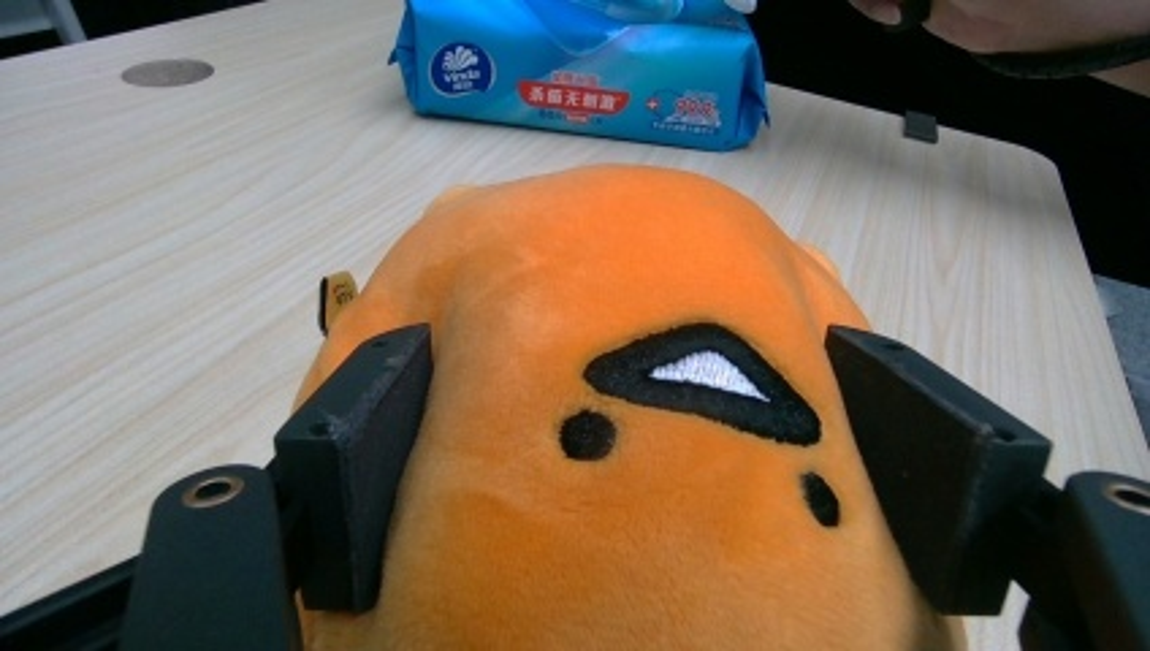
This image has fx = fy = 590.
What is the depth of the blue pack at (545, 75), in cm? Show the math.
True size: about 19.6 cm
Endpoints: (405, 75), (763, 75)
Apparent size = 763 - 405 = 358 px
Distance = focal length * true size / apparent size = 590 * 19.6 / 358 = 32.3 cm
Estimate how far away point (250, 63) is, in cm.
38.4
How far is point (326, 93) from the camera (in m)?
0.36
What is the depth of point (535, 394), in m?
0.07
